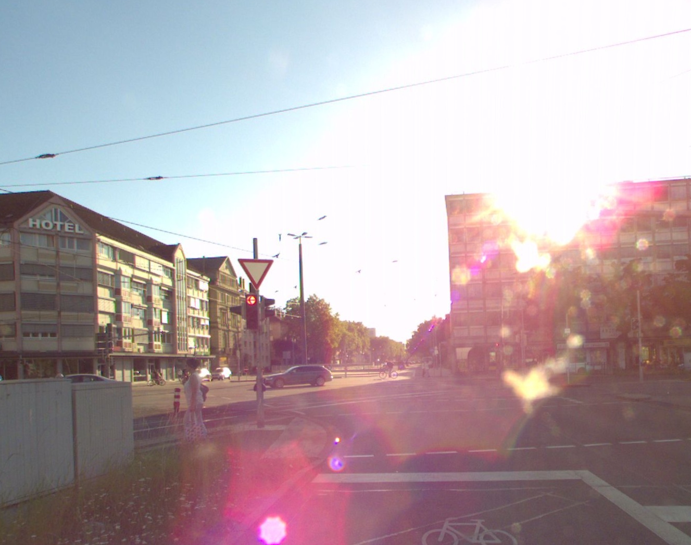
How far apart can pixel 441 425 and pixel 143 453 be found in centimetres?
703

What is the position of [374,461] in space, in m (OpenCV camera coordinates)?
(0.47, 2.81, 7.31)

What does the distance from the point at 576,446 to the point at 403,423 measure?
456cm

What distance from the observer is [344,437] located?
9.91 metres

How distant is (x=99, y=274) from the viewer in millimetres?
62207

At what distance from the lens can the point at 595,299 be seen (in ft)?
168

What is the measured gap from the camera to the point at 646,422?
1036 centimetres

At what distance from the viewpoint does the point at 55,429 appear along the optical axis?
5085 mm

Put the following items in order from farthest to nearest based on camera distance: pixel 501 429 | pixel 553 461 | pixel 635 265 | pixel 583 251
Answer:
pixel 583 251 → pixel 635 265 → pixel 501 429 → pixel 553 461

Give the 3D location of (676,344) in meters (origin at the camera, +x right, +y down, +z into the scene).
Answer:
(33.68, 6.91, 46.97)

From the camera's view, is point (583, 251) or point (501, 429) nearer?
point (501, 429)

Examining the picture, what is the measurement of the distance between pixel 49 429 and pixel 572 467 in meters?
6.14

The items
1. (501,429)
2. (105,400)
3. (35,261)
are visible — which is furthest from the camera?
(35,261)

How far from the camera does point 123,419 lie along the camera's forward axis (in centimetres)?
593

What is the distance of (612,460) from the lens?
21.8ft

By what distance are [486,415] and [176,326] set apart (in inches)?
2649

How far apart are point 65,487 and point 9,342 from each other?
57623mm

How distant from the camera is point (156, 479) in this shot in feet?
16.7

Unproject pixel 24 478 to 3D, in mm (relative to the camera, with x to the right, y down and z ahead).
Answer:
(-2861, 1859, 4722)

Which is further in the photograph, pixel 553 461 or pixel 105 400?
pixel 553 461

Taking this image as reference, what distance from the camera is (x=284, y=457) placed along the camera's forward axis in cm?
691

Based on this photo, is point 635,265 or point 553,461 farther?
point 635,265

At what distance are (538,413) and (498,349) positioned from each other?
39.9m
